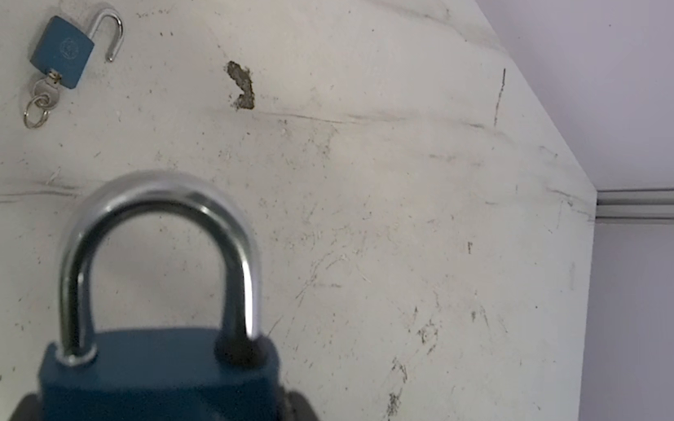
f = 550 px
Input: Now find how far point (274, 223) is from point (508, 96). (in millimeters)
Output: Around 385 millimeters, point to point.
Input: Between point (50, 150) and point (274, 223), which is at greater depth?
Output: Point (274, 223) is further away.
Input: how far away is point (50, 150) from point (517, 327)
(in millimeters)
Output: Close to 514 millimeters.
